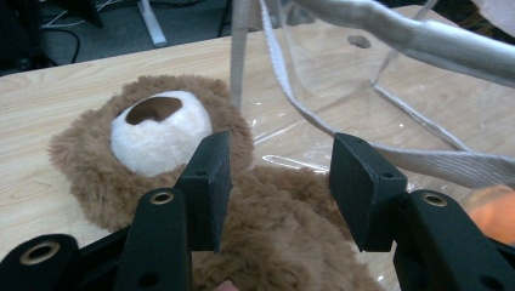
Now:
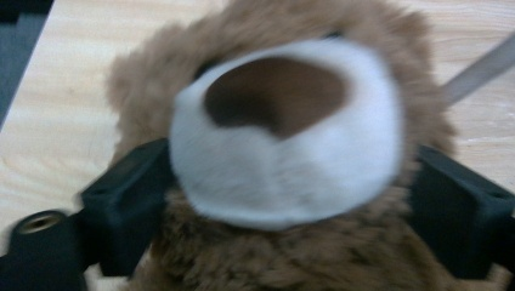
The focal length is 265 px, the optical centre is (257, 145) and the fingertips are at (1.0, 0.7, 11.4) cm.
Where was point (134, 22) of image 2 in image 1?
[60, 117]
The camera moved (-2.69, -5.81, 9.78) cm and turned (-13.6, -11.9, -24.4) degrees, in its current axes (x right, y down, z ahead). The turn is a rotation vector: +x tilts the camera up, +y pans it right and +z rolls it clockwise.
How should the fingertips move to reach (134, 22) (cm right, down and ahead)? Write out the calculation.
Match in image 1: (60, 117)
Lens distortion: too large to triangulate
Depth by eye ≈ 20.9 cm
Right of the camera ≈ -9.8 cm
Down from the camera ≈ -9.9 cm
Offset = (right, down, depth) − fingertips = (-9.8, -9.9, 20.9) − (1.0, 0.7, 11.4) = (-10.8, -10.6, 9.5) cm
Between the fingers? no
